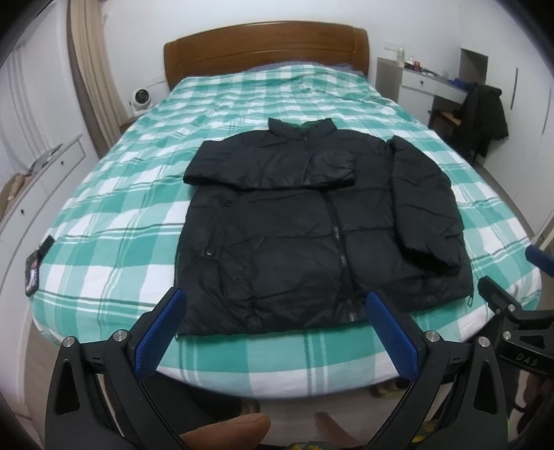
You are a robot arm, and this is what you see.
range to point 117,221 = 39.9 cm
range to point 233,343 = 24.8 cm
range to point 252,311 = 24.8 cm
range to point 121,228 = 38.2 cm
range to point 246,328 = 24.1 cm
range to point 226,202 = 39.4 cm
